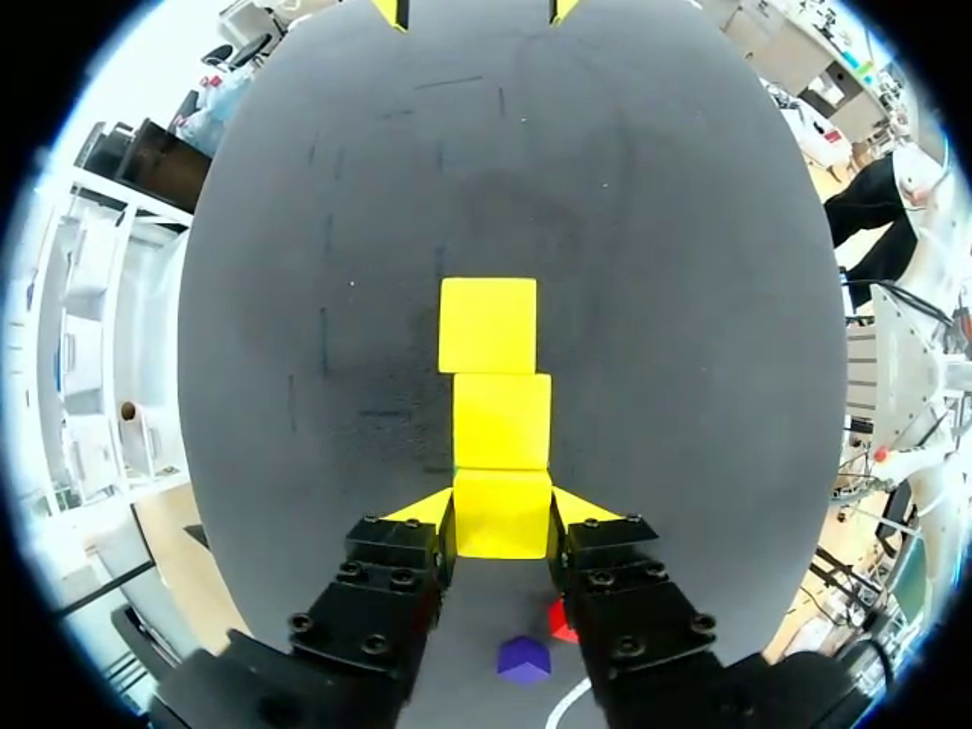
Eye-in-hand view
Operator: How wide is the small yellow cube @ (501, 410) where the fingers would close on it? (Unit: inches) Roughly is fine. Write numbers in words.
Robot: one inch
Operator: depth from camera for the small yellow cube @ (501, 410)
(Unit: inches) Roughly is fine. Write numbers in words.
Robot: four inches
